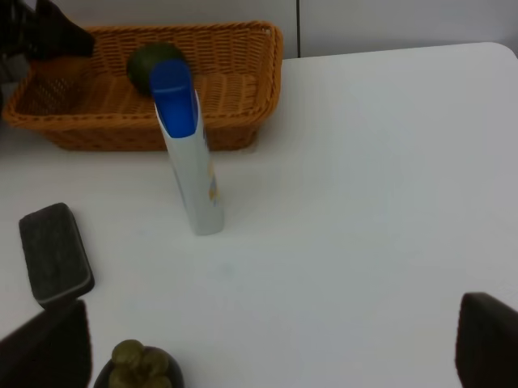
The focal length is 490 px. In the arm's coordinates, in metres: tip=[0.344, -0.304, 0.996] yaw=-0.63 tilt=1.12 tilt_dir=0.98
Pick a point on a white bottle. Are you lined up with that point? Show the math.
White bottle: at (176, 103)
Where the gripper would land if lowered straight down: below the image
Gap right in the image ≈ -0.064 m
Gap up in the image ≈ 0.230 m
Image right, in the arm's axes = (cos(yaw), sin(yaw)) = (cos(-0.63), sin(-0.63)) = (0.808, -0.589)
Image up, in the arm's axes = (-sin(yaw), cos(yaw)) = (0.589, 0.808)
Move = gap right * image right + gap up * image up = -0.064 * (0.808, -0.589) + 0.230 * (0.589, 0.808) = (0.084, 0.224) m
New position = tip + move = (0.344, -0.304) + (0.084, 0.224) = (0.428, -0.080) m
Length of the move = sqrt(0.084^2 + 0.224^2) = 0.239 m
Lined up (within 0.02 m)? 0.239 >= 0.02, so no
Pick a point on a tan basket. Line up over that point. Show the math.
Tan basket: at (92, 123)
Where the gripper would land if lowered straight down: below the image
Gap right in the image ≈ -0.173 m
Gap up in the image ≈ 0.327 m
Image right, in the arm's axes = (cos(yaw), sin(yaw)) = (cos(-0.63), sin(-0.63)) = (0.808, -0.589)
Image up, in the arm's axes = (-sin(yaw), cos(yaw)) = (0.589, 0.808)
Move = gap right * image right + gap up * image up = -0.173 * (0.808, -0.589) + 0.327 * (0.589, 0.808) = (0.053, 0.366) m
New position = tip + move = (0.344, -0.304) + (0.053, 0.366) = (0.397, 0.062) m
Length of the move = sqrt(0.053^2 + 0.366^2) = 0.370 m
Lined up already (within 0.02 m)? 0.370 >= 0.02, so no
